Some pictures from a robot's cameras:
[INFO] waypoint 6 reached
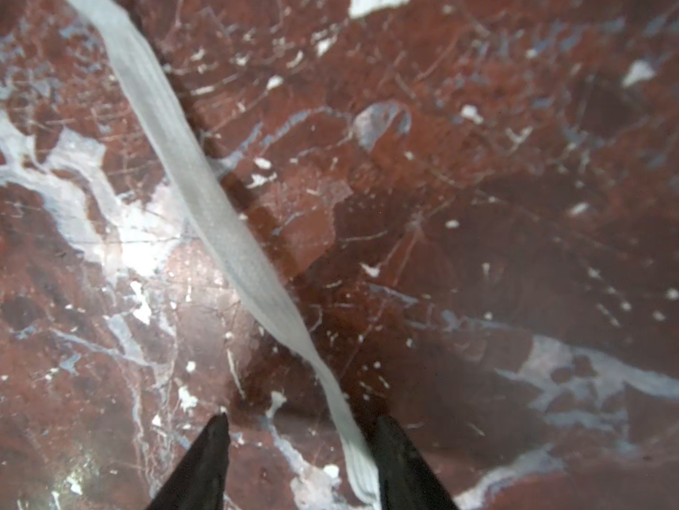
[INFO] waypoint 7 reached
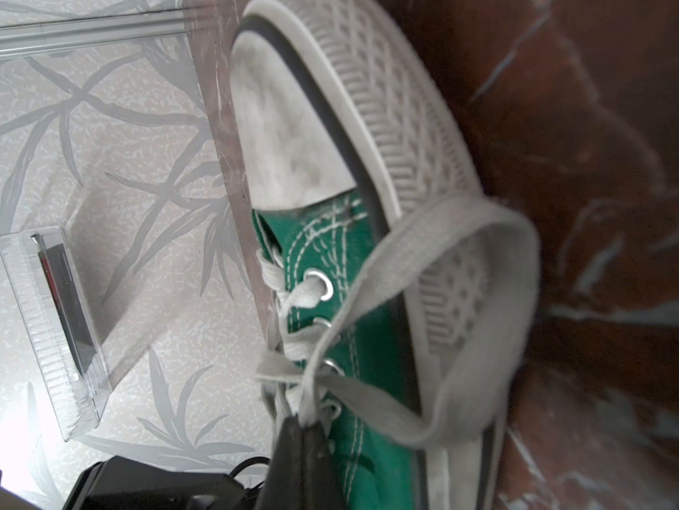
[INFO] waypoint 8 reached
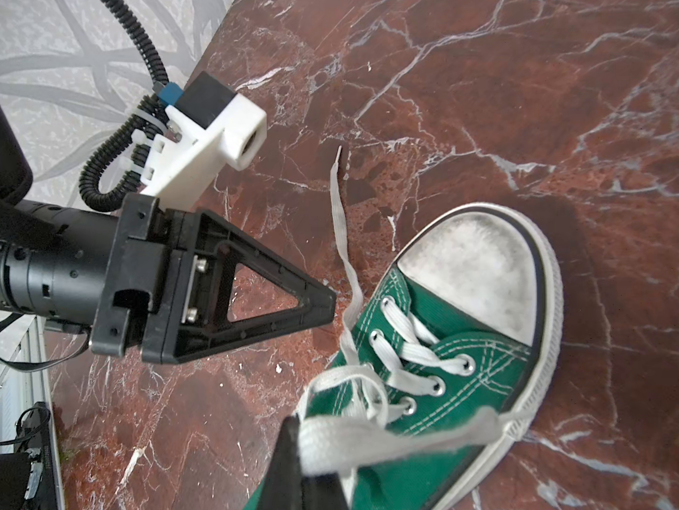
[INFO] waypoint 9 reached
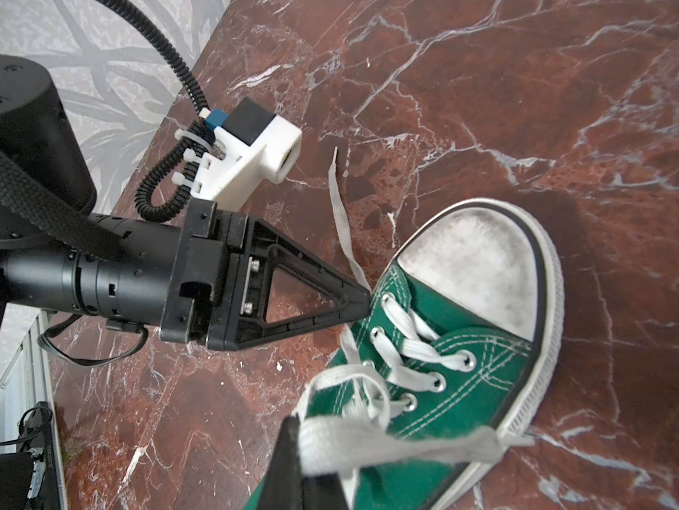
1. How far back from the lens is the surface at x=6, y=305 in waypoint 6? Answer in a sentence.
The range from the camera to the surface at x=6, y=305 in waypoint 6 is 3.4 inches.
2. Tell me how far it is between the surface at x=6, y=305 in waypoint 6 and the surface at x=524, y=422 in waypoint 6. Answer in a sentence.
The distance of the surface at x=6, y=305 in waypoint 6 from the surface at x=524, y=422 in waypoint 6 is about 6.1 inches.
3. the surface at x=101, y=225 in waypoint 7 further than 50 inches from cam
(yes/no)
no
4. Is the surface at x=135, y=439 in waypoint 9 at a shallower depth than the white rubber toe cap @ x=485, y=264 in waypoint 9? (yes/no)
no
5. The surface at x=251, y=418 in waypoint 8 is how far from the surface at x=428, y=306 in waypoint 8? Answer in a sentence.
As the crow flies, the surface at x=428, y=306 in waypoint 8 to the surface at x=251, y=418 in waypoint 8 is 6.6 inches.
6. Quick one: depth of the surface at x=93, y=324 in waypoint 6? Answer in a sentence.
The surface at x=93, y=324 in waypoint 6 appears at a camera distance of 3.5 inches.
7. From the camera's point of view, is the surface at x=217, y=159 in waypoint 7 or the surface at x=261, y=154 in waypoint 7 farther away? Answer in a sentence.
Given the surface at x=261, y=154 in waypoint 7 and the surface at x=217, y=159 in waypoint 7, the farther one from the lens is the surface at x=217, y=159 in waypoint 7.
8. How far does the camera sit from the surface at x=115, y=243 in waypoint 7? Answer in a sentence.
The camera's distance to the surface at x=115, y=243 in waypoint 7 comes out to 24.2 inches.
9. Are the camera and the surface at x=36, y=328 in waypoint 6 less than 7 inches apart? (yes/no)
yes
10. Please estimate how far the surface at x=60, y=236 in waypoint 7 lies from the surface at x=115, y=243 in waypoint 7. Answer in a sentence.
The surface at x=60, y=236 in waypoint 7 and the surface at x=115, y=243 in waypoint 7 sit about 3.7 inches from each other.
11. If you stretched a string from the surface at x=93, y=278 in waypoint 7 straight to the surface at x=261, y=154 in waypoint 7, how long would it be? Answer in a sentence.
Between the surface at x=93, y=278 in waypoint 7 and the surface at x=261, y=154 in waypoint 7, the distance is 28.0 inches.
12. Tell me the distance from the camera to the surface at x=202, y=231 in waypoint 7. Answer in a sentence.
The distance between the lens and the surface at x=202, y=231 in waypoint 7 is 26.8 inches.
